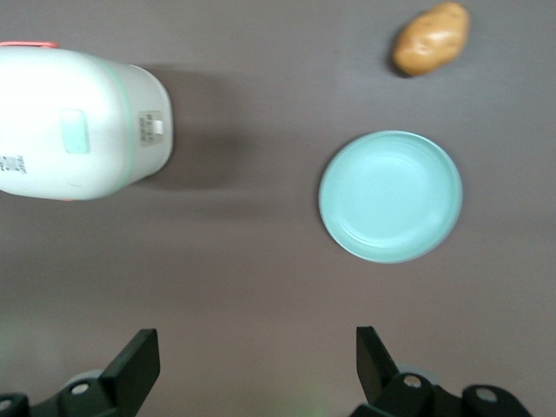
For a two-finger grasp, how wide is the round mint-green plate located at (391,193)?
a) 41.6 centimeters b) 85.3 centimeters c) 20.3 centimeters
c)
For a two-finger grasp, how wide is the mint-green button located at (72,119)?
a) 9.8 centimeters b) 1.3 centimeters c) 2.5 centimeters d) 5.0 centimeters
c)
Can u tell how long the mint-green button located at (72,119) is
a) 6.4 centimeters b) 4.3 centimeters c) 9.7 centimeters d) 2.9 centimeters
b)
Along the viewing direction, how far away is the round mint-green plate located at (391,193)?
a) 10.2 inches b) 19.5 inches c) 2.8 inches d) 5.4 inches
b)
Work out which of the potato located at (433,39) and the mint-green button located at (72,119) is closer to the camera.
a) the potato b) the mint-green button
b)
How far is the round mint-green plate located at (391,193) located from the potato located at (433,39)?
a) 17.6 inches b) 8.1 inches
b)
